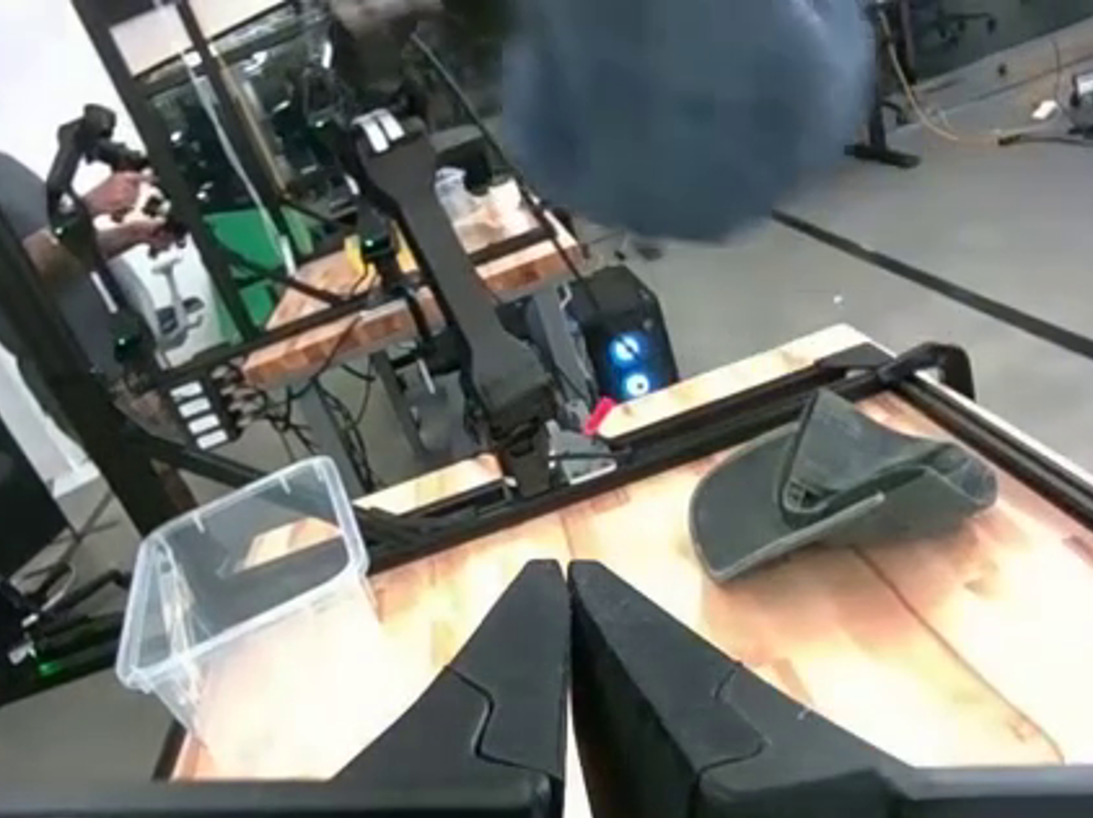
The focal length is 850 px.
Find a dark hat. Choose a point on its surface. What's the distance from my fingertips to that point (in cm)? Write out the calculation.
Where the fingertips would meet: at (580, 603), depth: about 10.9 cm
Dark hat: at (822, 469), depth: about 70.5 cm
Ahead = object depth - fingertip depth = 70.5 - 10.9 = 59.6 cm
Right of the fingertips: about 26.0 cm
Down from the fingertips: about -1.0 cm
Total distance = sqrt(ahead^2 + right^2 + down^2) = sqrt(59.6^2 + 26.0^2 + (-1.0)^2) = 65.0 cm
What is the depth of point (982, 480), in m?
0.620
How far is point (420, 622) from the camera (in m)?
0.766
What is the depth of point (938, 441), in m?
0.727
